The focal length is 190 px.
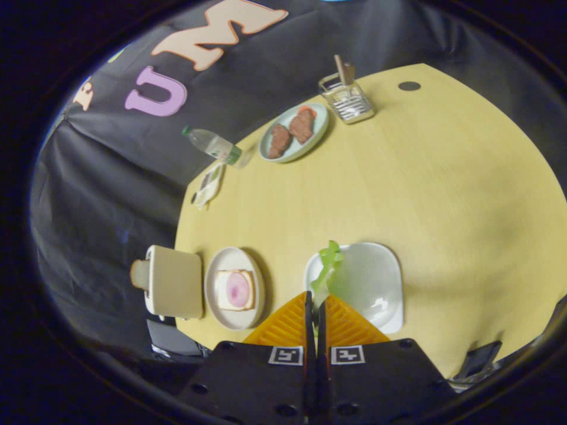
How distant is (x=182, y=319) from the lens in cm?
56.6

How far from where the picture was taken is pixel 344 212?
301 millimetres

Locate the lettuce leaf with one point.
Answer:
[327,268]

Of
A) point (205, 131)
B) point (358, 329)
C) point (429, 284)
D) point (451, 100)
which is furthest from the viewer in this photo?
point (205, 131)

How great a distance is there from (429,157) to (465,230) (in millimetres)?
149

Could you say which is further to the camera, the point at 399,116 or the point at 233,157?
the point at 233,157

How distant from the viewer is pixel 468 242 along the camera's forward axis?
158mm

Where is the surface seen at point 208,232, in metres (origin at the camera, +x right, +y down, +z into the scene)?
(-0.235, 0.069, 0.572)

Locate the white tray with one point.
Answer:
(375, 283)

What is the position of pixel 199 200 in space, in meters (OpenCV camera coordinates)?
(-0.317, -0.053, 0.678)

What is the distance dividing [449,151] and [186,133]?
23.04 inches

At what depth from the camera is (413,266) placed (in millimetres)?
198

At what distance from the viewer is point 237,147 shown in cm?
54.1

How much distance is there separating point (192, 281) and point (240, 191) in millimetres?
326

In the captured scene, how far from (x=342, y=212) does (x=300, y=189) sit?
0.113 meters

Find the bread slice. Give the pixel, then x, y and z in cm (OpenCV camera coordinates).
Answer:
(235, 290), at (-10.8, 18.3, 37.0)

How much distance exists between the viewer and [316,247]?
306 millimetres

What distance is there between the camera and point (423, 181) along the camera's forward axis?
9.10 inches

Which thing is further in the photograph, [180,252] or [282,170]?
[180,252]

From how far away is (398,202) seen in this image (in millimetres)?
247
